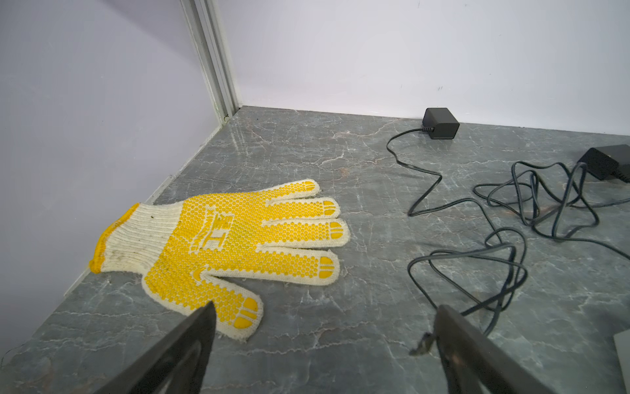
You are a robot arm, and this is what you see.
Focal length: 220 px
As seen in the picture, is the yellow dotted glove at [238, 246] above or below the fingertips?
In the picture, the yellow dotted glove at [238, 246] is above the fingertips.
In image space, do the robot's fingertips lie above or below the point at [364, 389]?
In the picture, the robot's fingertips are above the point at [364, 389].
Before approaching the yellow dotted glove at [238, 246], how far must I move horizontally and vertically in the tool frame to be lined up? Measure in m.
The gripper should go 0.076 meters to the left and 0.052 meters down.
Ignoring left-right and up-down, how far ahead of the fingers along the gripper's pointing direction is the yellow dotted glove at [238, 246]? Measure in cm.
Looks like 11.1 centimeters.
